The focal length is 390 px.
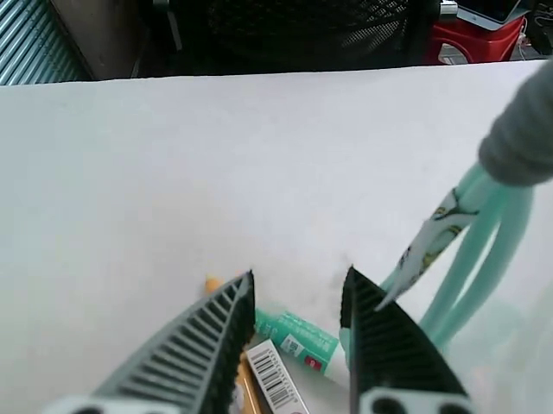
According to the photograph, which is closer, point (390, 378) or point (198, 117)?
point (390, 378)

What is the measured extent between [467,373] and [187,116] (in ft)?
0.776

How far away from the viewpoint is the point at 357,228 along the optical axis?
242 millimetres

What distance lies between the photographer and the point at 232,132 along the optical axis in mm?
281

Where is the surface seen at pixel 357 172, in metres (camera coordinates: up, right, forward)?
(0.021, 0.060, 0.264)

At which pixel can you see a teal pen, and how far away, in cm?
(295, 335), 19.3 cm

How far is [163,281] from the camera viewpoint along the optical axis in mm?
222

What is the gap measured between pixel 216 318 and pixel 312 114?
215 mm

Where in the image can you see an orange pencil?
[214,284]

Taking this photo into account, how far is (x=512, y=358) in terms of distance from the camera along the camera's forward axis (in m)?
0.205

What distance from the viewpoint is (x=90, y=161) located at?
0.867 feet

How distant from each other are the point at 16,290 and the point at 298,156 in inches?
7.34

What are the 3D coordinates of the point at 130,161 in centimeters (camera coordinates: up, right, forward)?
(2.8, -9.3, 26.5)

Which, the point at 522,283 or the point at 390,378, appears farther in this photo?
the point at 522,283

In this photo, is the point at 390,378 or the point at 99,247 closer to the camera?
the point at 390,378

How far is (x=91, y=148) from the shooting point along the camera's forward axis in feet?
0.886

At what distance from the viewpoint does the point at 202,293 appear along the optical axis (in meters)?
0.219

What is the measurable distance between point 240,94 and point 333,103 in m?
0.071

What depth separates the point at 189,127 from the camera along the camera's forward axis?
0.282 metres
